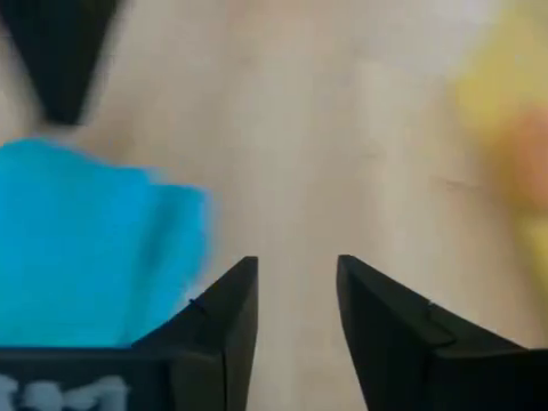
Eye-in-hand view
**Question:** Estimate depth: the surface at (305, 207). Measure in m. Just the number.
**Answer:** 0.202

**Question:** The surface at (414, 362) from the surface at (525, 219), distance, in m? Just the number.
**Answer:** 0.219

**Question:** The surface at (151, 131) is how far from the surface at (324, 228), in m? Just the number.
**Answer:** 0.108

